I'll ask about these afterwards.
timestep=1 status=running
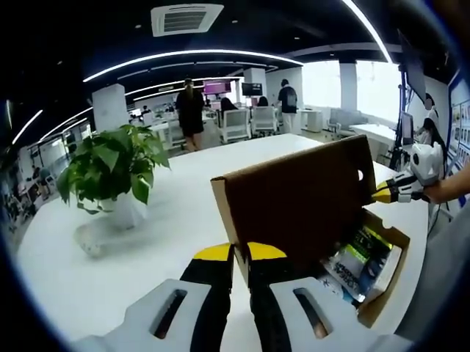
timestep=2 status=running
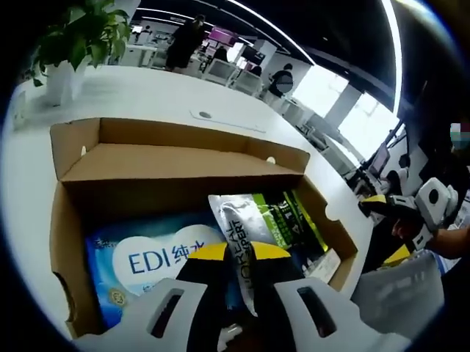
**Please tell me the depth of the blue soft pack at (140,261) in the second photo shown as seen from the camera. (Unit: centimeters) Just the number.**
9.5

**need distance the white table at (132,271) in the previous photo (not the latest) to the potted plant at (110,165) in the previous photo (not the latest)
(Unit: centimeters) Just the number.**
24.5

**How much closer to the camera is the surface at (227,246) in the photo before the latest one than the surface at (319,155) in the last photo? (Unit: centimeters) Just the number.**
66.5

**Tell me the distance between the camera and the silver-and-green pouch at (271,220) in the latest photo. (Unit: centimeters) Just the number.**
17.1

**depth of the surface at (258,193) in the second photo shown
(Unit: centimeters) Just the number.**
18.6

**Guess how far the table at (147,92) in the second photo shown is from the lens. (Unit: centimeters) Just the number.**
39.3

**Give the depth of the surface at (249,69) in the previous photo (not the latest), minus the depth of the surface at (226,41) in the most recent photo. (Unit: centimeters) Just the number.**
318.2

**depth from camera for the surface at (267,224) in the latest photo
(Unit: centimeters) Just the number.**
16.3

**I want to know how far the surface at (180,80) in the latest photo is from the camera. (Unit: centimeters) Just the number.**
62.8

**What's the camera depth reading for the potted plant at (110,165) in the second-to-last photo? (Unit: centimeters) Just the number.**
21.7

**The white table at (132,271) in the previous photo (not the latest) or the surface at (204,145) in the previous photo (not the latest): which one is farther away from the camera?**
surface at (204,145) in the previous photo (not the latest)

